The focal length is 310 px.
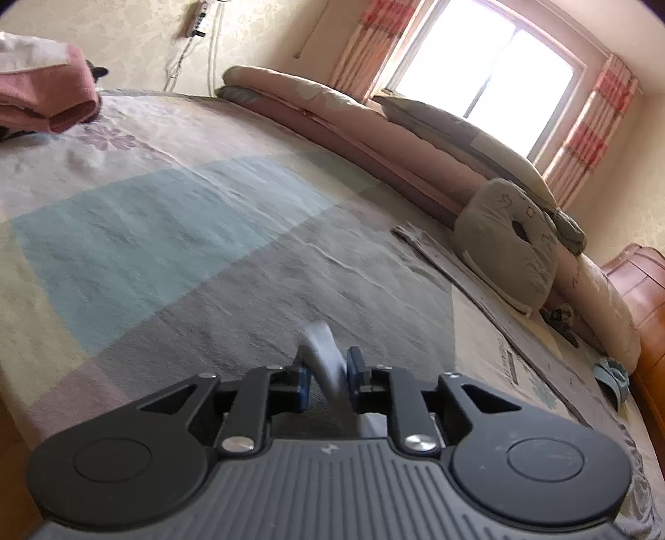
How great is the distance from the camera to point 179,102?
2.055ft

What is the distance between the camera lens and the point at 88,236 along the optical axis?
0.639 feet

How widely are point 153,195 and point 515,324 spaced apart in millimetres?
615

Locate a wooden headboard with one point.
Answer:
[640,283]

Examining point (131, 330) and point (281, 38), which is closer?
point (131, 330)

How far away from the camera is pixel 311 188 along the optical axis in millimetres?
512

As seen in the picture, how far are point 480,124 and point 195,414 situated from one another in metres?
2.759

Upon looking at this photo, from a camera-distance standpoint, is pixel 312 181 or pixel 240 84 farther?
pixel 240 84

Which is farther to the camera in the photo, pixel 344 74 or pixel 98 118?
pixel 344 74

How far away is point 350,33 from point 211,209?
2.547 m

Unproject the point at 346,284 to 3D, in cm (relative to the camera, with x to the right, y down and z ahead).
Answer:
(1.8, 0.4, 32.4)

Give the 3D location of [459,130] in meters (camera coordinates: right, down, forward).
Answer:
(0.400, -0.464, 0.815)

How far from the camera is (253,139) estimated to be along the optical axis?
1.973 feet

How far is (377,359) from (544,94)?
9.372ft

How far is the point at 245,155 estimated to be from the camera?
1.635 feet

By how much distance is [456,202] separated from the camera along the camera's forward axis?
0.805 metres

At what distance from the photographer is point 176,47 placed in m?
1.013

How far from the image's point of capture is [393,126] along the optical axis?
2.687 feet
